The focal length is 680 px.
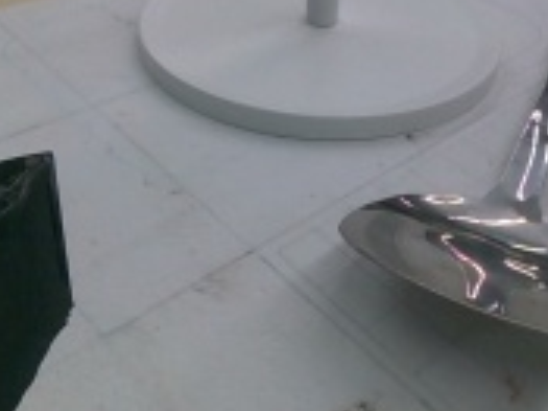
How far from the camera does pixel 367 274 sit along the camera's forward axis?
0.845 ft

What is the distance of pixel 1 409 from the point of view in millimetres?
71

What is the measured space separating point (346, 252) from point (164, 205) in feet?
0.254

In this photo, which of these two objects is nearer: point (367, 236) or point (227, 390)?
point (227, 390)

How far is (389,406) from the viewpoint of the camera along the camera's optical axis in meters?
0.216

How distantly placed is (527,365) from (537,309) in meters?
0.026

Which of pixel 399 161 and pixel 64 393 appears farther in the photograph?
pixel 399 161

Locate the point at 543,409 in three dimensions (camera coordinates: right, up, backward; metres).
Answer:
(0.085, -0.064, -0.215)

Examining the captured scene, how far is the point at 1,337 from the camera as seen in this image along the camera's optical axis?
69 millimetres

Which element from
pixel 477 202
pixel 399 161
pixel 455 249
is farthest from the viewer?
pixel 399 161

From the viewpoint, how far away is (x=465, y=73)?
350 millimetres

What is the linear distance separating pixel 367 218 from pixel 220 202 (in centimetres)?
6.6

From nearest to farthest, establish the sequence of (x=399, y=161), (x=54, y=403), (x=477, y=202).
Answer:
(x=54, y=403)
(x=477, y=202)
(x=399, y=161)

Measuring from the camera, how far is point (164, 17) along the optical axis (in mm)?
387

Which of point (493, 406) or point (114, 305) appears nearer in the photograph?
point (493, 406)

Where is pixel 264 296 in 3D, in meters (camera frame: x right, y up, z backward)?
(-0.003, -0.032, -0.249)

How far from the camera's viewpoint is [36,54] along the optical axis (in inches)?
14.70

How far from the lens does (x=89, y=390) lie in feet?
0.720

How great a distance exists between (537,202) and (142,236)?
16.4 cm

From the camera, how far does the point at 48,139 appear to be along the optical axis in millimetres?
317

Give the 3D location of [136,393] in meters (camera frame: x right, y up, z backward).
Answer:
(-0.042, -0.057, -0.219)

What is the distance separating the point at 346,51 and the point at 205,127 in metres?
0.093

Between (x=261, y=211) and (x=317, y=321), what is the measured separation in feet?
0.196
